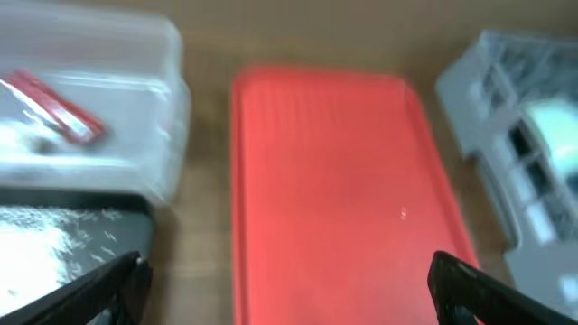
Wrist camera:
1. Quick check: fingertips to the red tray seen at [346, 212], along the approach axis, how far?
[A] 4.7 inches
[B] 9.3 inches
B
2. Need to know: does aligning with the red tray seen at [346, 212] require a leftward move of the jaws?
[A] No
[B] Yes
A
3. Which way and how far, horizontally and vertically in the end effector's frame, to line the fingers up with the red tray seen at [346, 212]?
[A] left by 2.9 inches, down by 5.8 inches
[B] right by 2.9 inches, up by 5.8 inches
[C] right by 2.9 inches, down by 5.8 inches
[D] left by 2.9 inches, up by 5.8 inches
C
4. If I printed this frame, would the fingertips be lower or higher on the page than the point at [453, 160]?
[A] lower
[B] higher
A
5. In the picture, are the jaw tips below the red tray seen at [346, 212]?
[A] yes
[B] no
A
